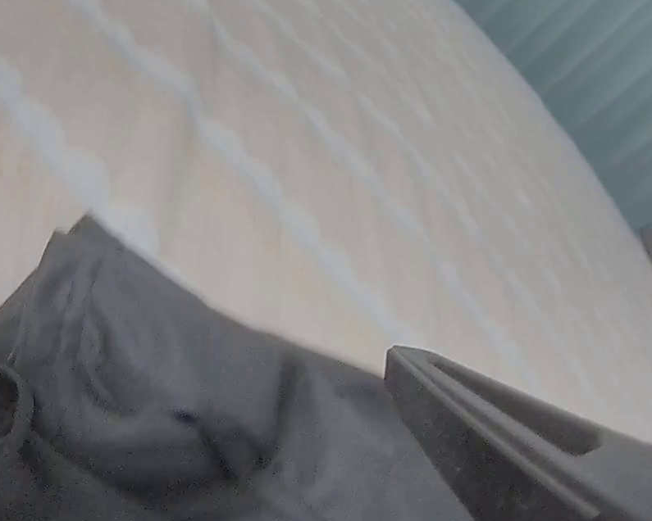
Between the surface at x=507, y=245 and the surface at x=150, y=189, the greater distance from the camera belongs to the surface at x=507, y=245.
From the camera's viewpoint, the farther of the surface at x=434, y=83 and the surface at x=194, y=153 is the surface at x=434, y=83.
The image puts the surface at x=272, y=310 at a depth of 183 millimetres.
